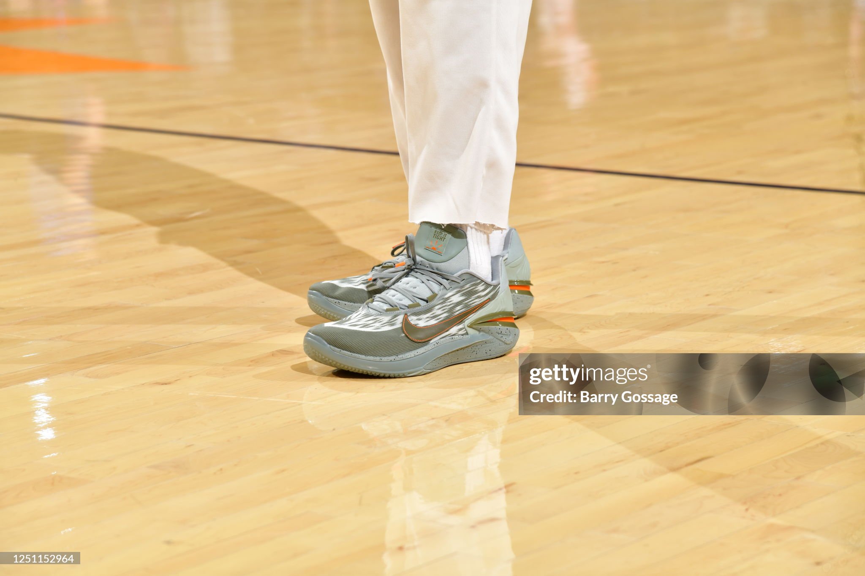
Need depth of the grey nike sneaker at (x=374, y=284) from the camera. Answer: It's 2.55 meters away.
From this vantage point, how far off is the white sock at (x=479, y=248)? Answer: 2.42 meters or so.
Report the depth value at the rubber outsole at (x=425, y=361). Answer: Maybe 2.32 meters.
what is distance of the orange nike swoosh logo to the camera Answer: Roughly 2.35 meters.
